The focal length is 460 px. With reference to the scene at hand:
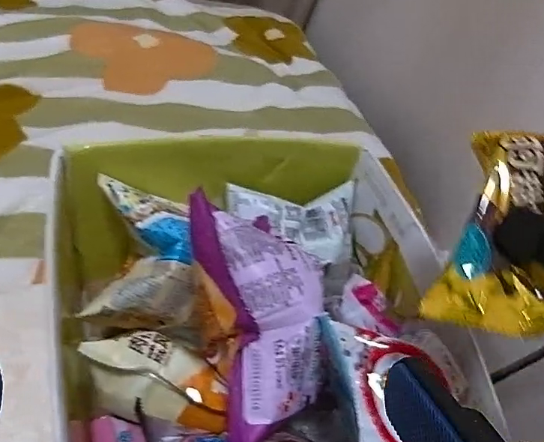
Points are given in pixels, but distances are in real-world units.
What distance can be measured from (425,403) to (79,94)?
2.848 ft

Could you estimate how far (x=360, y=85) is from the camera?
128.6cm

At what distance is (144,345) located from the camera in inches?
10.52

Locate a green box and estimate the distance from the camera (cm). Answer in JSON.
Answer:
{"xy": [195, 155], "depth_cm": 36.6}

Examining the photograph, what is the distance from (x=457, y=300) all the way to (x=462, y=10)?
0.990 meters

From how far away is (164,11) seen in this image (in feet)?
3.728

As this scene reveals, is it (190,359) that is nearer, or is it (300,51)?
(190,359)

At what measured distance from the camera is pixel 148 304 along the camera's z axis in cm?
30.2

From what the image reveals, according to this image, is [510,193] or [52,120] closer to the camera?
[510,193]

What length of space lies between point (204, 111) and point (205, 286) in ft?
2.318

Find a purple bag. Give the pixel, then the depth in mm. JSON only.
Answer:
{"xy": [262, 294], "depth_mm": 247}

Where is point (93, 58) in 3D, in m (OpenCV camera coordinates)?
(-0.360, -0.344, 0.866)

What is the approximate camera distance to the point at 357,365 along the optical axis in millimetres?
234

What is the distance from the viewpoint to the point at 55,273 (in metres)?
0.246

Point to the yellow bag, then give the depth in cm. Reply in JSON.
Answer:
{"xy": [518, 300], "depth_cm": 17.9}

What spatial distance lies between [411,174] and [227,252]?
3.157 feet

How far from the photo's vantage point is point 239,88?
0.985 metres

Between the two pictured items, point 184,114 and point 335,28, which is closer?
point 184,114

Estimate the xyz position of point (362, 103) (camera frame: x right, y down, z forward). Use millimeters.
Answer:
(266, -334, 1285)

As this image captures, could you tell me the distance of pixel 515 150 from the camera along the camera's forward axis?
0.200m
